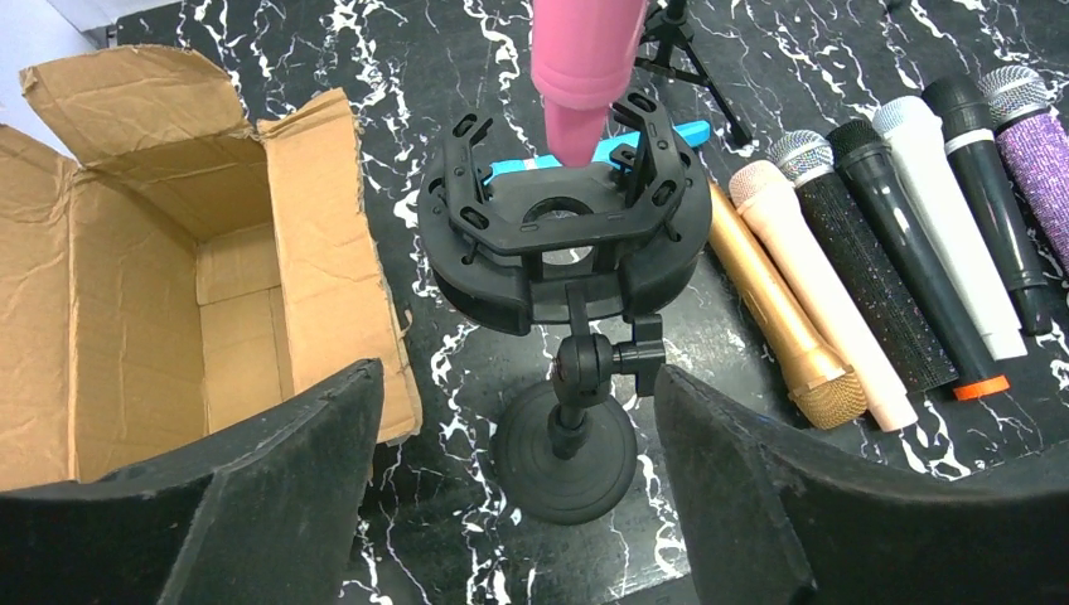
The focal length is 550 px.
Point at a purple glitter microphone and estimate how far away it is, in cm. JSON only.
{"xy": [1030, 132], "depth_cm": 45.7}
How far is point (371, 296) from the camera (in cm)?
31.7
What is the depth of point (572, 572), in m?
0.394
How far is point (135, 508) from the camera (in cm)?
5.4
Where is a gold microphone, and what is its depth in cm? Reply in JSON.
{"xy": [826, 393], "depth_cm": 38.7}
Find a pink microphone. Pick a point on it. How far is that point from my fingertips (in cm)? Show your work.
Where the fingertips would meet: at (515, 372), depth ≈ 14.9 cm
Pink microphone: at (584, 30), depth ≈ 15.0 cm
Ahead = object depth - fingertip depth = 15.0 - 14.9 = 0.1 cm
Right of the fingertips ≈ 1.9 cm
Down from the fingertips ≈ -9.4 cm
Total distance = sqrt(ahead^2 + right^2 + down^2) = sqrt(0.1^2 + 1.9^2 + (-9.4)^2) = 9.6 cm
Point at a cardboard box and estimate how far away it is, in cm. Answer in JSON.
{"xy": [194, 295], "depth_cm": 47.0}
